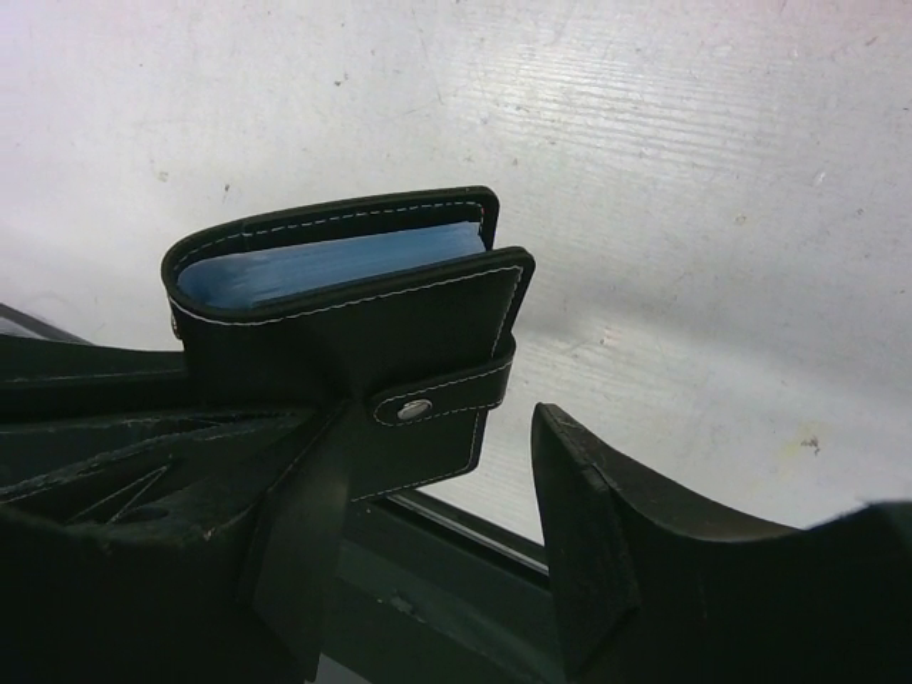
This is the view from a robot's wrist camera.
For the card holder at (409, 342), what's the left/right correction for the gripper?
Left: 0.7cm
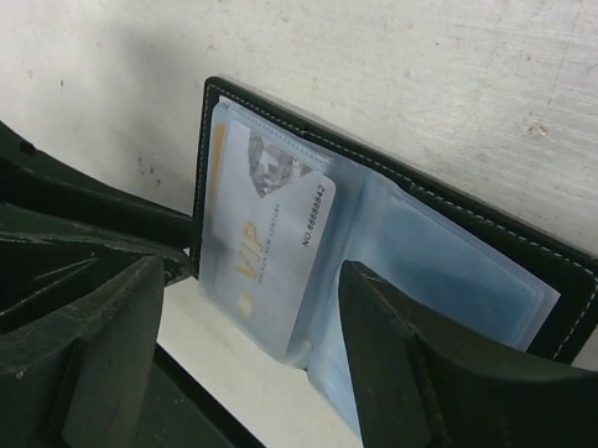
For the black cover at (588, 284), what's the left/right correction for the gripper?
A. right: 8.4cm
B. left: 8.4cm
A
